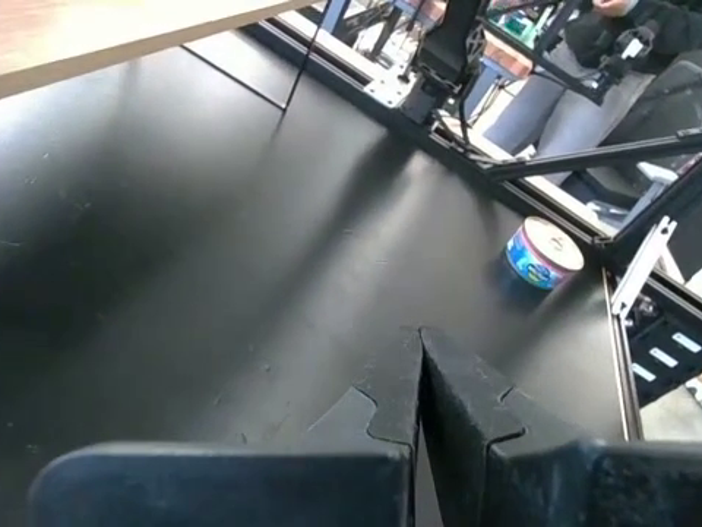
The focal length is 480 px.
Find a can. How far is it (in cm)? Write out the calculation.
Pixel: (543, 251)
Endpoints: (518, 230), (565, 277)
Size in pixels = √((565 - 518)² + (277 - 230)²) = 66 px
Physical size ≈ 7.7 cm
Depth = focal length · physical size / size in pixels = 480 · 7.7 / 66 = 56.0 cm
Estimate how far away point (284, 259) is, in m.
0.397
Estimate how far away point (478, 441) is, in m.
0.062
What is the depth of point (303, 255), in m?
0.411
